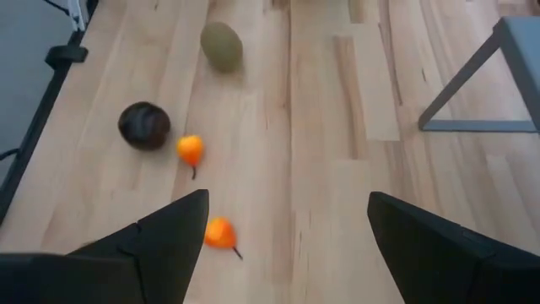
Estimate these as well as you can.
Would a rightward sideways sweep of the gripper, in the camera's view, be the direction that could clip the dark ball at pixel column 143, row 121?
Answer: no
If I poke the dark ball on its left side, will it slide toward the centre of the photo?
Answer: yes
If someone wants the gripper to touch the small orange fruit at pixel column 190, row 146, which way, left or right, should they move it in the camera's view?
Answer: left
